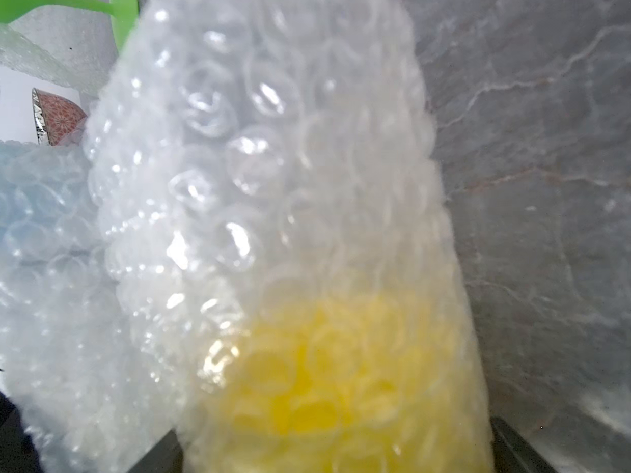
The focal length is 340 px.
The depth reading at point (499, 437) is 0.082 m.
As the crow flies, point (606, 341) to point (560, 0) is 0.076 m.
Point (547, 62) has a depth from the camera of 0.078 m.
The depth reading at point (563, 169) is 0.080 m.
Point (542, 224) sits 0.085 m from the camera.
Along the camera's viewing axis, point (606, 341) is 0.078 m out.
